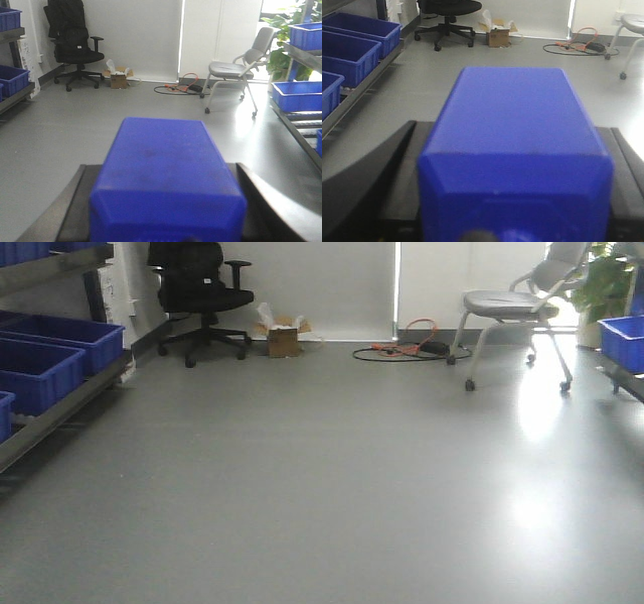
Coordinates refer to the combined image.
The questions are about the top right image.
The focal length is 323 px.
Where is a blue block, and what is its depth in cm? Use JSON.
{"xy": [514, 124], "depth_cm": 8.4}
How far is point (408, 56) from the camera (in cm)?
280.1
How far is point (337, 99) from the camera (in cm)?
156.3
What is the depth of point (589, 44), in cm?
331.8
